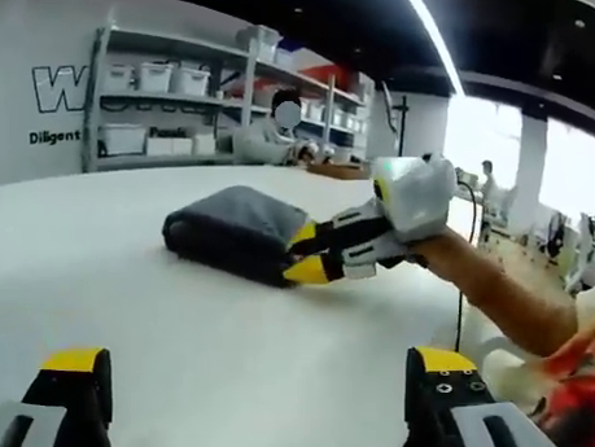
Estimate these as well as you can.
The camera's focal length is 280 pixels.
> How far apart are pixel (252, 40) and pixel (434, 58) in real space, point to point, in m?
3.3 metres
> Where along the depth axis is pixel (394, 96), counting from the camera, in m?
5.6 metres
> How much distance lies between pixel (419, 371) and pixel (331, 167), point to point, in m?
1.4 metres
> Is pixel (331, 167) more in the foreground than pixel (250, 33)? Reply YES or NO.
YES
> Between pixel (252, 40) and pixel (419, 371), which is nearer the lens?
Pixel (419, 371)
